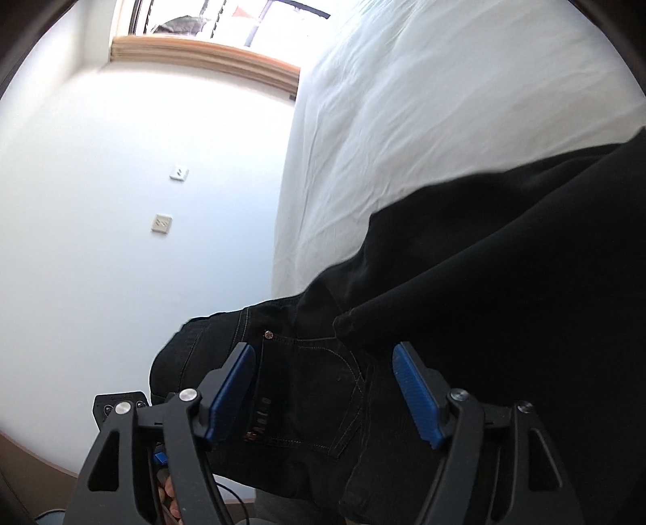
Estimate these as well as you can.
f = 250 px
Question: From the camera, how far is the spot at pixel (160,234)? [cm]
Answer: It's about 105.5 cm away.

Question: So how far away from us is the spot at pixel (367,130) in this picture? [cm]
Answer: About 30.0 cm.

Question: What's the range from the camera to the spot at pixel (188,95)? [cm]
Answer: Approximately 126.6 cm.

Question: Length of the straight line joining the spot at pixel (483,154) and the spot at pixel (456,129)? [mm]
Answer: Close to 44 mm.

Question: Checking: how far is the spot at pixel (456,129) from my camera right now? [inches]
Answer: Its depth is about 6.5 in.

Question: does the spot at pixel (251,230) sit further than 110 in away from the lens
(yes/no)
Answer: No.

